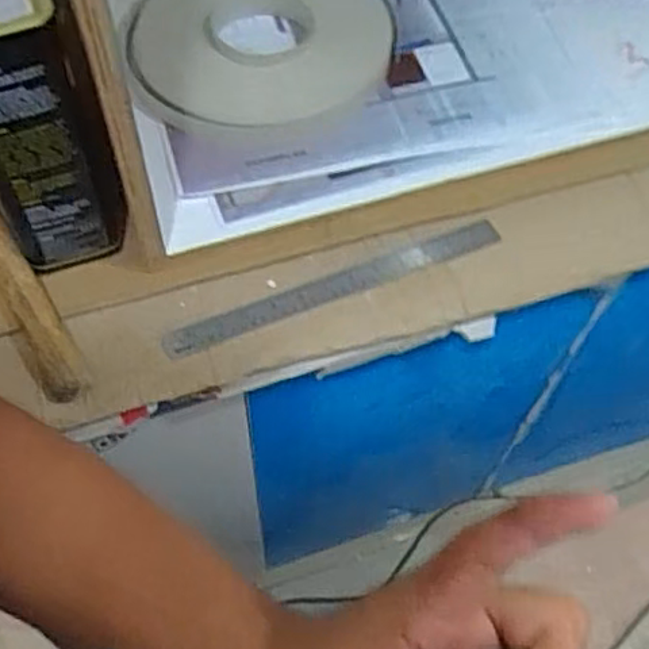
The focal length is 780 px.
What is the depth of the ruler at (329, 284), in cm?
71.9
